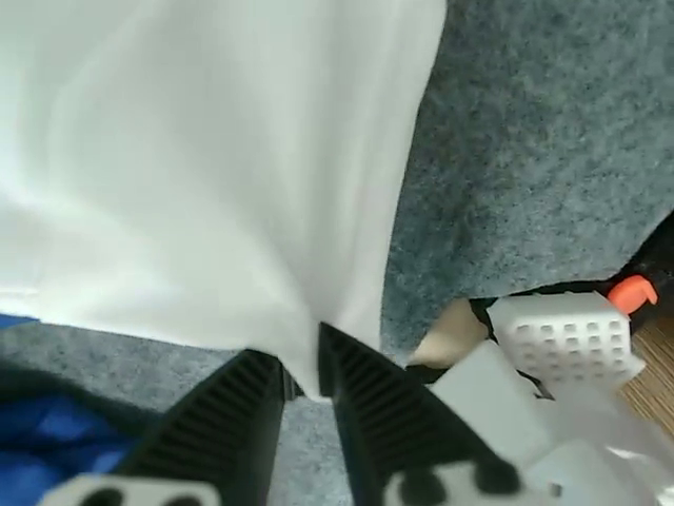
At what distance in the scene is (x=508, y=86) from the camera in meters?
0.154

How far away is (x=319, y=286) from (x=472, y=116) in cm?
7.5

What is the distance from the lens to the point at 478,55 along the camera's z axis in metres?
0.146

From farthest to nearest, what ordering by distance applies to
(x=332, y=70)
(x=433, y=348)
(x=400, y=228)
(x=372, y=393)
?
(x=433, y=348) > (x=400, y=228) > (x=332, y=70) > (x=372, y=393)

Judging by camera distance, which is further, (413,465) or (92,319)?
(92,319)

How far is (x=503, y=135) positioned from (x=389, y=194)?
0.152 feet

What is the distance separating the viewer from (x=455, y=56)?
0.145 meters

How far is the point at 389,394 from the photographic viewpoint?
100 mm

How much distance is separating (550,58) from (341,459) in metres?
0.195

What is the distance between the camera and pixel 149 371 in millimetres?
184

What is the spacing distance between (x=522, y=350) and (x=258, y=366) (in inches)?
5.04

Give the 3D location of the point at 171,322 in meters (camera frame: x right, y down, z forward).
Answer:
(-0.051, 0.021, 0.148)

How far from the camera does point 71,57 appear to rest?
120 millimetres

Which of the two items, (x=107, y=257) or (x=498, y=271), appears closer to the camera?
(x=107, y=257)

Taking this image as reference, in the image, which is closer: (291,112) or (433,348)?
(291,112)

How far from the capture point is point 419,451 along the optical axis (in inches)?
3.29

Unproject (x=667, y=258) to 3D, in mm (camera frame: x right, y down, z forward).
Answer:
(142, 2, 204)

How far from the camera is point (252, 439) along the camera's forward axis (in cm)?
9.0

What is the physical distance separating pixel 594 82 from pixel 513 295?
0.085 m

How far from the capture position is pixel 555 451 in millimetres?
143

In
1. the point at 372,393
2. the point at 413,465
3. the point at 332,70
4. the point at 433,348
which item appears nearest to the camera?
the point at 413,465

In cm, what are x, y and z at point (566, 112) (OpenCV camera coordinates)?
(7.9, -4.8, 16.2)

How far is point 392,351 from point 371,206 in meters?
0.078
